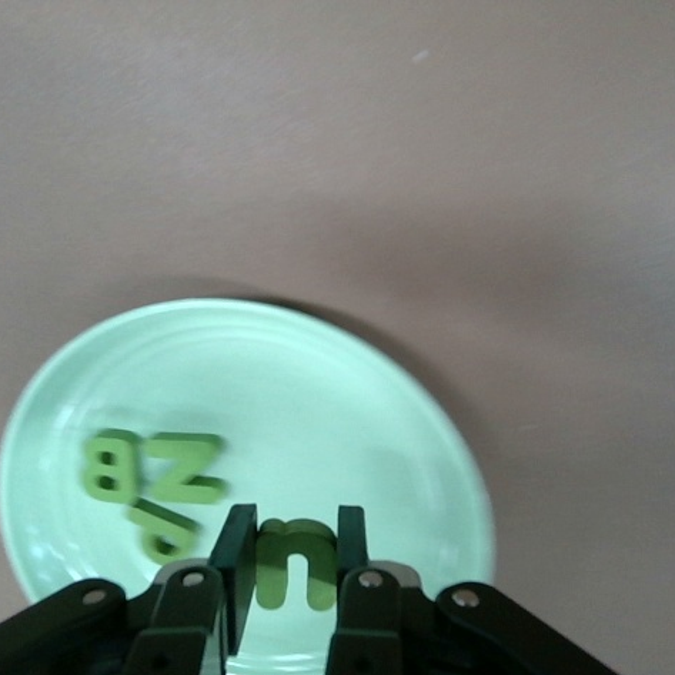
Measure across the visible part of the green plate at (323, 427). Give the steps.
Actual span: about 18.1 cm
Edge pixels: (1, 451), (465, 446)
Span in the image = sqrt((465 - 1)^2 + (451 - 446)^2) = 464 px
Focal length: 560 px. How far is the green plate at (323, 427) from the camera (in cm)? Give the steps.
Depth = focal length * actual span / span in the image = 560 * 18.1 / 464 = 21.8 cm
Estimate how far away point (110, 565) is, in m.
0.254
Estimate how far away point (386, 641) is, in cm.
9.1
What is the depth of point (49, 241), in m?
0.222
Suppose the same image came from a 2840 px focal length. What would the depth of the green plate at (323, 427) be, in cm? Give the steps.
Depth = focal length * actual span / span in the image = 2840 * 18.1 / 464 = 110.8 cm
